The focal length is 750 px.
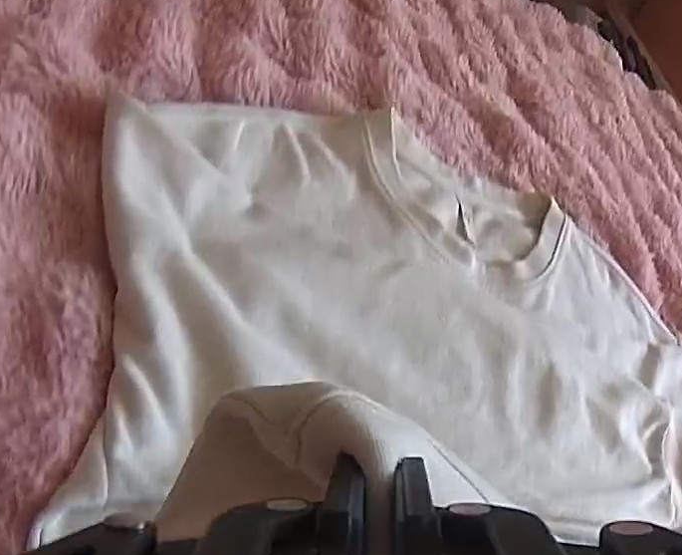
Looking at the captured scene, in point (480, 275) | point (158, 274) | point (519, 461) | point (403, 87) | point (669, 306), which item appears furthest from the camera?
point (669, 306)

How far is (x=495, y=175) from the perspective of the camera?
24.13 inches

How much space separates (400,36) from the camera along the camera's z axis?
2.081 ft

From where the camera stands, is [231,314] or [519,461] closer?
[231,314]

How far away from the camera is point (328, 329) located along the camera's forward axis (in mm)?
403

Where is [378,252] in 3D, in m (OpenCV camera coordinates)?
(0.023, -0.015, 0.458)

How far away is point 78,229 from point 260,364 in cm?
11.2

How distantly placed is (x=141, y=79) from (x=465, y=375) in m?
0.266

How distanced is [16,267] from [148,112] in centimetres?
12.4

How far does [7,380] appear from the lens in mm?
288

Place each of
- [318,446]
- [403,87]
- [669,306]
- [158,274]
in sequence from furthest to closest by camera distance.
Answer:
[669,306] → [403,87] → [158,274] → [318,446]

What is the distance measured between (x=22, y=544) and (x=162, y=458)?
75mm

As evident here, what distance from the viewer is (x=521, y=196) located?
1.964 ft

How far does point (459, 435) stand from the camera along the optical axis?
413 millimetres

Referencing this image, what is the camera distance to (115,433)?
302 millimetres

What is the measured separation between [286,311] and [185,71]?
0.180m

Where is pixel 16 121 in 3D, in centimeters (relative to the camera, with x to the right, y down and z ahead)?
(-16.9, -8.1, 35.5)

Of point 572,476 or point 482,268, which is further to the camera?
point 482,268

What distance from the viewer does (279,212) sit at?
43.6cm

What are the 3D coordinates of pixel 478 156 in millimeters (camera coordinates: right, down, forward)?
(114, -101, 609)

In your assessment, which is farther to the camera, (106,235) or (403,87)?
(403,87)

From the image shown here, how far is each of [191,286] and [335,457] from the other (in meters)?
0.245

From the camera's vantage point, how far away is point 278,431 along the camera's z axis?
14.2cm
